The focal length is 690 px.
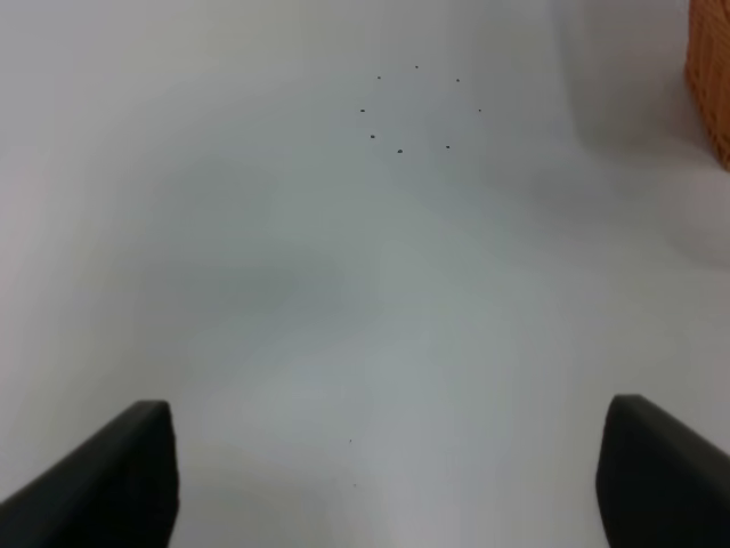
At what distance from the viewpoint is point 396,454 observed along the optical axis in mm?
367

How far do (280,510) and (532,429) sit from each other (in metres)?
0.139

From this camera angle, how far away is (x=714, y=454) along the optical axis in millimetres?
99

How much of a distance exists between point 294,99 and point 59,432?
0.896 ft

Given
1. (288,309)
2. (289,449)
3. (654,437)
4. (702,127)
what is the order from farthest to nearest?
(702,127) → (288,309) → (289,449) → (654,437)

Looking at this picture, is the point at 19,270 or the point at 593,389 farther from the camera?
the point at 19,270

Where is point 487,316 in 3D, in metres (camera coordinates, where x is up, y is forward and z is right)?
(-0.023, 0.411, 0.069)

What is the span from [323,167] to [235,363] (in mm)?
153

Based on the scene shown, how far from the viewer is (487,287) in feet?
1.383

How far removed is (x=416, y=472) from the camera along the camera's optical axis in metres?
0.362

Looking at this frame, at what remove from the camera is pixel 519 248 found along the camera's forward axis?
0.437m

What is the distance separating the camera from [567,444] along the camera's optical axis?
37.0 cm

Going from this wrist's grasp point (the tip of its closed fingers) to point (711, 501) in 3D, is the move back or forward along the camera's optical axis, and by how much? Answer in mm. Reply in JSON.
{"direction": "back", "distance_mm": 36}

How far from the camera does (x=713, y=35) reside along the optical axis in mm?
434

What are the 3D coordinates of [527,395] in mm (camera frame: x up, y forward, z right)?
(-65, 385, 86)

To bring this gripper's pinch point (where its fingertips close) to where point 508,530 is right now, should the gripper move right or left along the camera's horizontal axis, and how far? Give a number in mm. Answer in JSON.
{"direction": "right", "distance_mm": 65}

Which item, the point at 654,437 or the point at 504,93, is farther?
the point at 504,93

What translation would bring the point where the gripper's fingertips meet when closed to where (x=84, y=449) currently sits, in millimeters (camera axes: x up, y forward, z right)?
(5, -22, -45)

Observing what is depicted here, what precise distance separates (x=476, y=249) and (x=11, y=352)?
0.280 metres

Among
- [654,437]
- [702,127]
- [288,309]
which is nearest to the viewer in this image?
[654,437]

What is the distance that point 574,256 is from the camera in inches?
17.07

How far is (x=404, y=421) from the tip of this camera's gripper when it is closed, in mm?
258

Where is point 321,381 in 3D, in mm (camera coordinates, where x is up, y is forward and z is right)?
(-59, 389, -29)

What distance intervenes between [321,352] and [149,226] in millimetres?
143

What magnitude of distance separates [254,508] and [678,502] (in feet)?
0.947

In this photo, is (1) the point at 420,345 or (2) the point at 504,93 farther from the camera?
(2) the point at 504,93

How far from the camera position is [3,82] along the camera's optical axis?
1.684 ft
